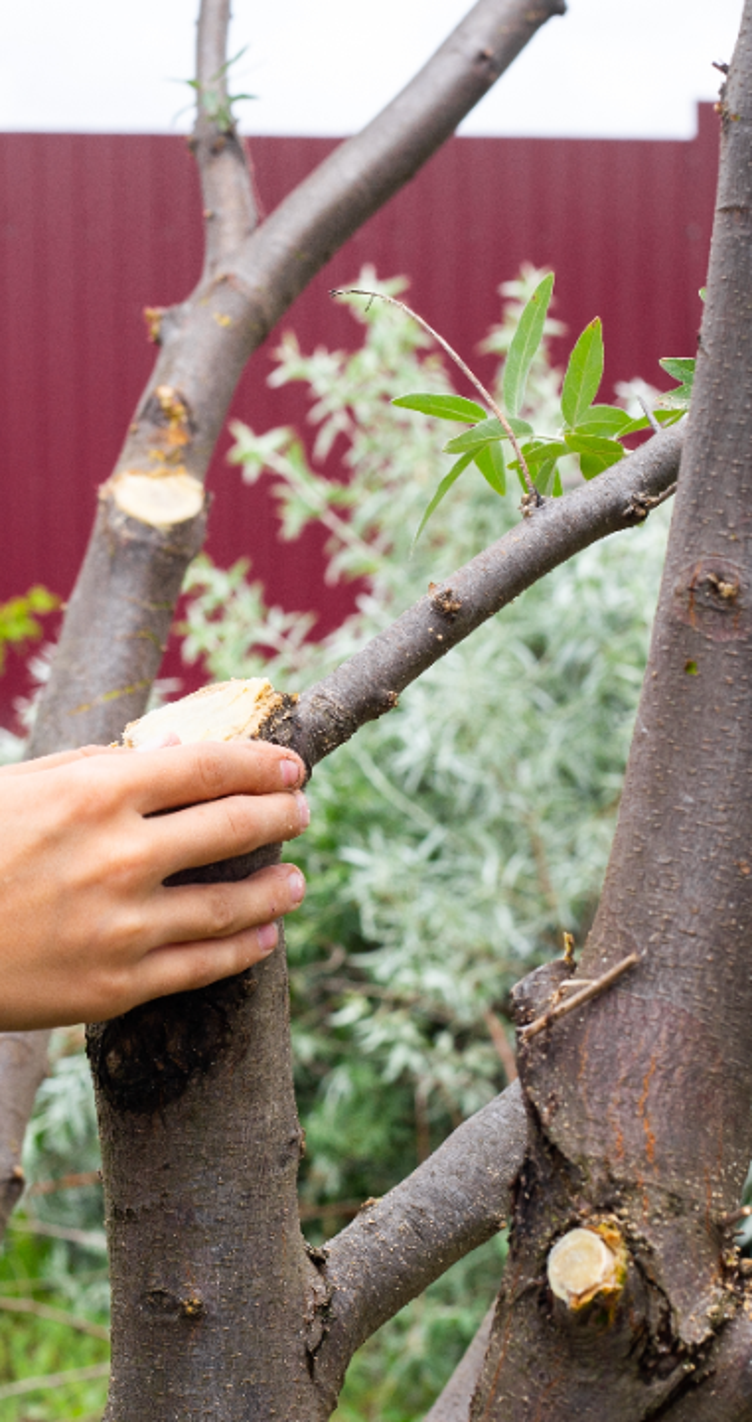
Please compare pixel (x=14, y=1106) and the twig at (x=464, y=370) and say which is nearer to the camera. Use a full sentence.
Looking at pixel (x=14, y=1106) and the twig at (x=464, y=370), what sits nearer the lens is the twig at (x=464, y=370).
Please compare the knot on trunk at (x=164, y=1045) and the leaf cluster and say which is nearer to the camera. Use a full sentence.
Looking at the knot on trunk at (x=164, y=1045) and the leaf cluster, what sits nearer the lens is the knot on trunk.
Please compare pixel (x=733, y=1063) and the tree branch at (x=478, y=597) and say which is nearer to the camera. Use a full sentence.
Looking at pixel (x=733, y=1063) and the tree branch at (x=478, y=597), what sits nearer the lens is pixel (x=733, y=1063).
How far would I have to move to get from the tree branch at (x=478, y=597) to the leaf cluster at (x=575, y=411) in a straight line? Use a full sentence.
The tree branch at (x=478, y=597) and the leaf cluster at (x=575, y=411) are 8.8 centimetres apart.
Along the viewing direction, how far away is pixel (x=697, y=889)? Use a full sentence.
Relative to the camera, pixel (x=697, y=889) sits at a depth of 53.8 centimetres.
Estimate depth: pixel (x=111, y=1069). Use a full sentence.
The distance from the camera to pixel (x=111, y=1069) comes out to 58.1 centimetres.
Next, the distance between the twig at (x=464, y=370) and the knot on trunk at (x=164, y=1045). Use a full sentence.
Going straight from the twig at (x=464, y=370) to the knot on trunk at (x=164, y=1045) covers 27.3 centimetres.
